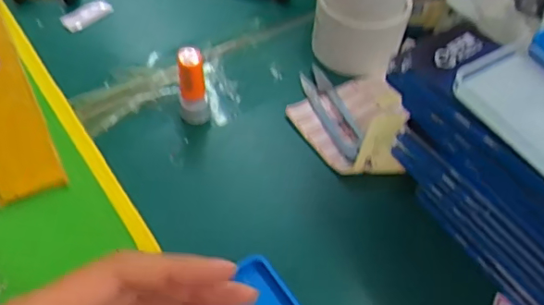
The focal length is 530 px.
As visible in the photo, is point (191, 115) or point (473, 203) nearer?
point (473, 203)

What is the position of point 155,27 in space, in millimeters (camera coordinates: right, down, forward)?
(-107, -115, 485)

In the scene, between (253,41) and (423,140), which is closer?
(423,140)

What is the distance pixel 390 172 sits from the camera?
37.7cm

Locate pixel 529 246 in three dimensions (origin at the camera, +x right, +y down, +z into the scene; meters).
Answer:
(0.142, 0.052, 0.291)

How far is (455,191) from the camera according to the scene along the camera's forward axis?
1.060 ft

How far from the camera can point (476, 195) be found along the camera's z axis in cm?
30.8

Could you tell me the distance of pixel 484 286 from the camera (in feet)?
1.102

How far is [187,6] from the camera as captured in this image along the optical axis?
1.652 feet

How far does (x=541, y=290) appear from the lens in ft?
0.977

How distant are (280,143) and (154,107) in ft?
0.343

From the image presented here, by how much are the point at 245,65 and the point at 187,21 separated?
84 mm

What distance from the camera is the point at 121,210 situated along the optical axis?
34.0 cm

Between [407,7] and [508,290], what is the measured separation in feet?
0.748

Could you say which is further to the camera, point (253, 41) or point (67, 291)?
point (253, 41)

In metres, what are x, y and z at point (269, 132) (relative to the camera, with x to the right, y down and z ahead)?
(-0.002, -0.016, 0.413)

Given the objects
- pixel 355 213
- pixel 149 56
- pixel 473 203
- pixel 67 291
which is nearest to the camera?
pixel 67 291

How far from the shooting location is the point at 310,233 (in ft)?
1.266

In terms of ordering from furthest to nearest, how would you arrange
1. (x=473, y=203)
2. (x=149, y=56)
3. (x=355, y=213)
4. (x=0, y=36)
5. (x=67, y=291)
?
1. (x=149, y=56)
2. (x=0, y=36)
3. (x=355, y=213)
4. (x=473, y=203)
5. (x=67, y=291)

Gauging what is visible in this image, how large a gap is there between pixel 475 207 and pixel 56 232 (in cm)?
25.2

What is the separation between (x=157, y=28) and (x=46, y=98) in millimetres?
138

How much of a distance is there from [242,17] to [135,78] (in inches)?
4.82

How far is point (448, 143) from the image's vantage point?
31.4 centimetres
